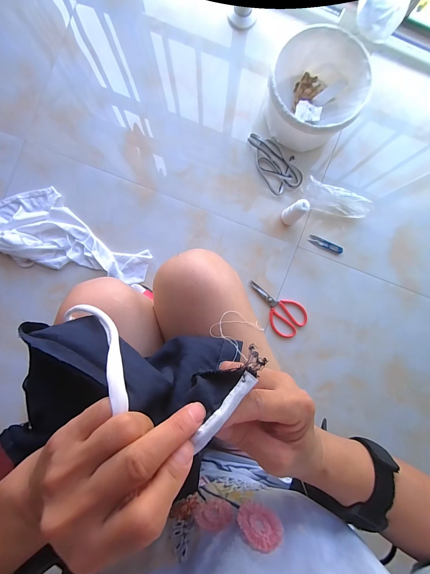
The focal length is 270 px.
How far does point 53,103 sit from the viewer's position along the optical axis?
27.54 inches

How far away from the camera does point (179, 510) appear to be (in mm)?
253

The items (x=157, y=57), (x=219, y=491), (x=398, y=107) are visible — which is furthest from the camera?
(x=157, y=57)

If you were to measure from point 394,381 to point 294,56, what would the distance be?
2.867 ft

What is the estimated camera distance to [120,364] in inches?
7.12

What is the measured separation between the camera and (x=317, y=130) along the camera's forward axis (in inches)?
24.27

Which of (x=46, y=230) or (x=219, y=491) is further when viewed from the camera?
(x=46, y=230)

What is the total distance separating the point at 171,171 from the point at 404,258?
0.684m

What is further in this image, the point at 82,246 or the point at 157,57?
the point at 157,57

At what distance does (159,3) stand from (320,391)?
1.323 meters

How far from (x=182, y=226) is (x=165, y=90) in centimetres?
86.9

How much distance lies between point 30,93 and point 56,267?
0.455 meters

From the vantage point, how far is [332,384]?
2.461ft

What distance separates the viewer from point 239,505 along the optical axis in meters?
0.244

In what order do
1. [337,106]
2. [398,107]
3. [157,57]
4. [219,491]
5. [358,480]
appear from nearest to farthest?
[358,480]
[219,491]
[337,106]
[398,107]
[157,57]

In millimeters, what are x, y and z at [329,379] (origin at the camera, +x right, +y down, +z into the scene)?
(321, 258, 745)

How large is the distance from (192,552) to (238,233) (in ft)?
2.067

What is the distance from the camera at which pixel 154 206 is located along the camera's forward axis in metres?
0.725

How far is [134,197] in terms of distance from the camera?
28.35 inches

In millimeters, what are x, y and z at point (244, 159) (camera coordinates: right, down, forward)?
(79, -346, 723)

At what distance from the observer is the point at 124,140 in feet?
2.296

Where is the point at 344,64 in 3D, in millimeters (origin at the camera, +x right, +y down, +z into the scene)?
(313, -537, 643)

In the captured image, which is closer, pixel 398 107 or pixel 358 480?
pixel 358 480
